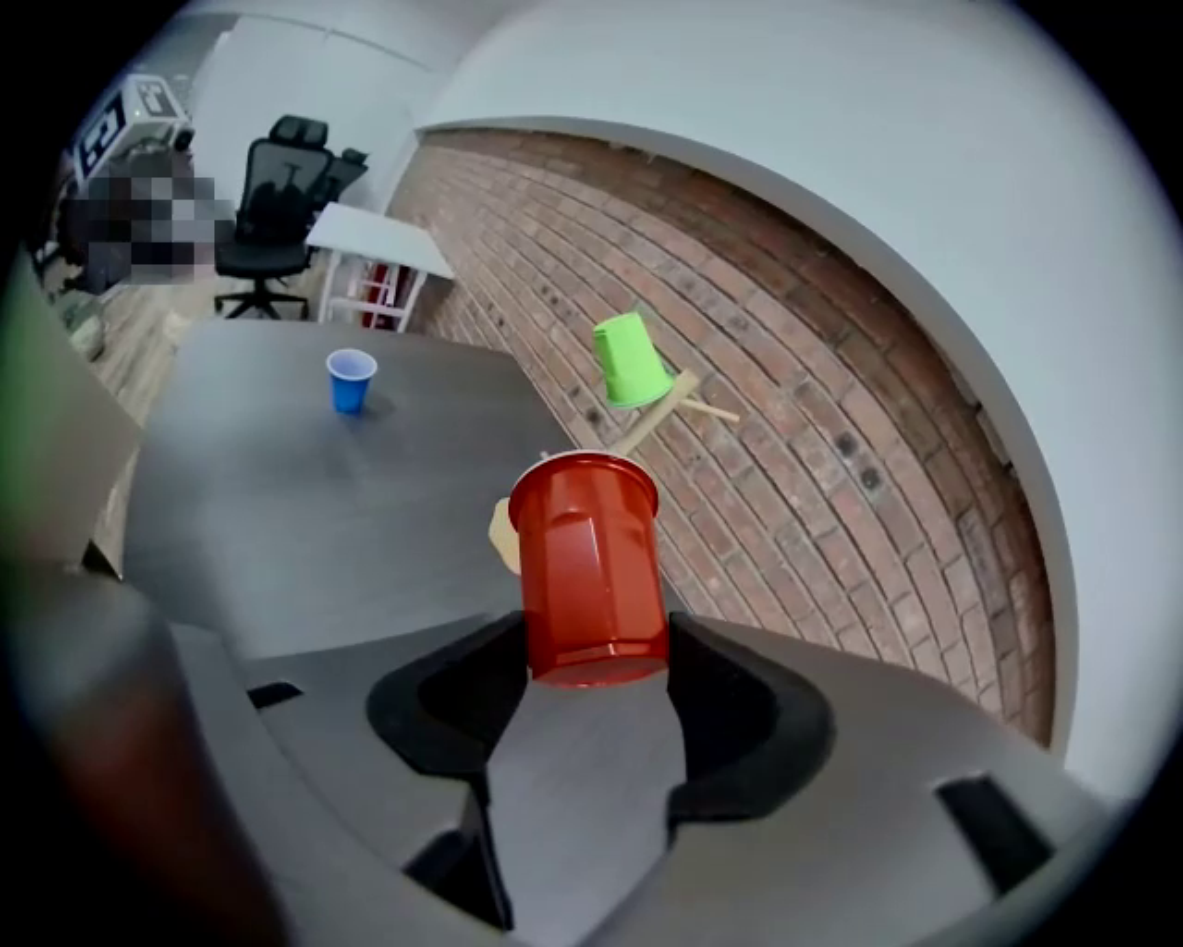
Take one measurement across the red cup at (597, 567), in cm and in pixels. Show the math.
Real size ~ 4.7 cm
Endpoints: (522, 573), (657, 563)
Size in the image = sqrt((657 - 522)**2 + (573 - 563)**2) = 135 px
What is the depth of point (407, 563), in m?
0.30
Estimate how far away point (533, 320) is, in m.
0.76
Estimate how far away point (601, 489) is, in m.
0.10
